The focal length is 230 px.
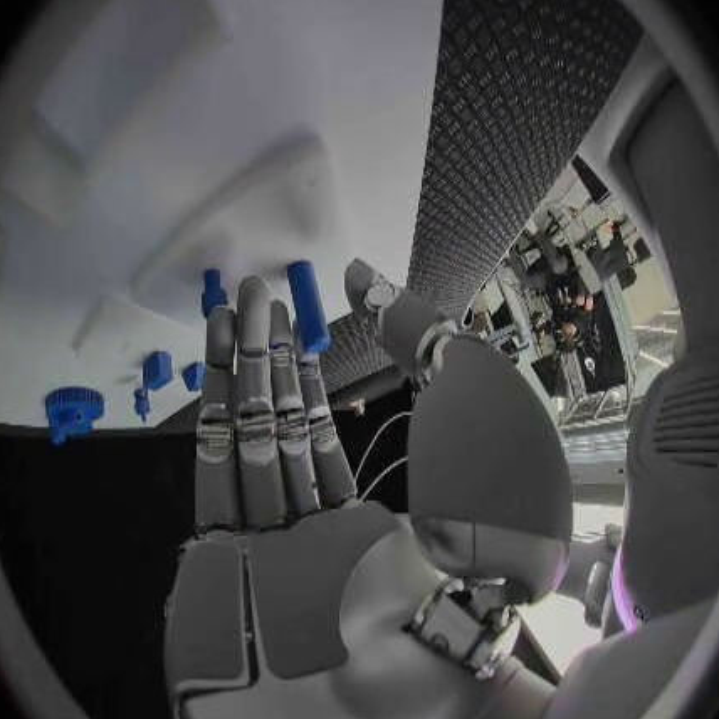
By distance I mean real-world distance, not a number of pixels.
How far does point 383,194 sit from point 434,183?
0.038 meters

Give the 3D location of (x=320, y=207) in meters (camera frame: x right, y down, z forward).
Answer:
(-0.019, -0.060, 0.101)

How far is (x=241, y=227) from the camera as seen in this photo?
0.087 metres

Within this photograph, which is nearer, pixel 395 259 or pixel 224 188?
pixel 224 188

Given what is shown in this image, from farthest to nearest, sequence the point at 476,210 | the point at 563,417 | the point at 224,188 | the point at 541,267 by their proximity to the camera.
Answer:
the point at 563,417 → the point at 541,267 → the point at 476,210 → the point at 224,188

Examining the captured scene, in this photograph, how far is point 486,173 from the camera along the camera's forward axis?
12.0cm

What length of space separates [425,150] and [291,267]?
3.46 inches

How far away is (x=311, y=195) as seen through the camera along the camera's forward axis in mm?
93

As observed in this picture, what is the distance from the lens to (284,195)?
0.086 m

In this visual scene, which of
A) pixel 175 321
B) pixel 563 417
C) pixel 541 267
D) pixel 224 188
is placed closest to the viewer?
pixel 224 188

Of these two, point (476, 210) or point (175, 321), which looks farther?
point (476, 210)

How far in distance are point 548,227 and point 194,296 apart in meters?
2.424

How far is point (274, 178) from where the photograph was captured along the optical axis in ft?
0.254

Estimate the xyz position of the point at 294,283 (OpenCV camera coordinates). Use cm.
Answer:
(-3.6, -3.4, 12.0)

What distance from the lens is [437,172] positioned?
11.2 cm

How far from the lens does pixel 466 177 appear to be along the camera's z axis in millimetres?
120

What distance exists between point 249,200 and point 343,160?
4.2 cm

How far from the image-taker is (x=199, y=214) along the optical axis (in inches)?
2.81

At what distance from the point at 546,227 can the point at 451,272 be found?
218.6 centimetres

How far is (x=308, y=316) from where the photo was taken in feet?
0.390

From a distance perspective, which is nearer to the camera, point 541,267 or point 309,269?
point 309,269

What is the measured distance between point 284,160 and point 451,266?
0.203m

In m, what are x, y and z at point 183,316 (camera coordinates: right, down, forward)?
(-0.110, -0.023, 0.115)
